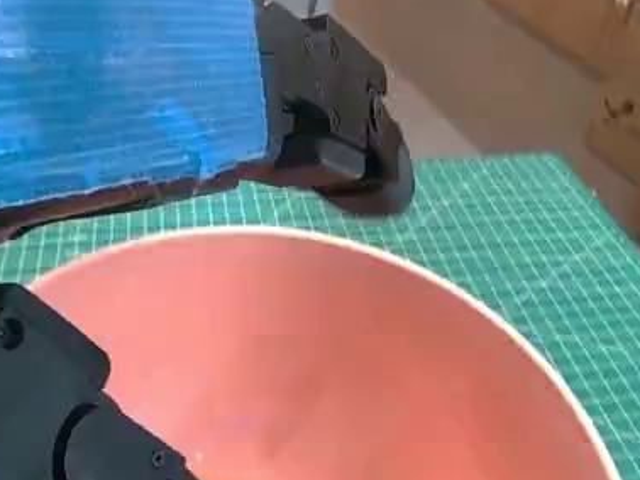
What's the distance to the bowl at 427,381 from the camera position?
24.0 centimetres
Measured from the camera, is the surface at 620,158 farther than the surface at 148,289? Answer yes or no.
Yes
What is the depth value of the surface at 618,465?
28.9 centimetres
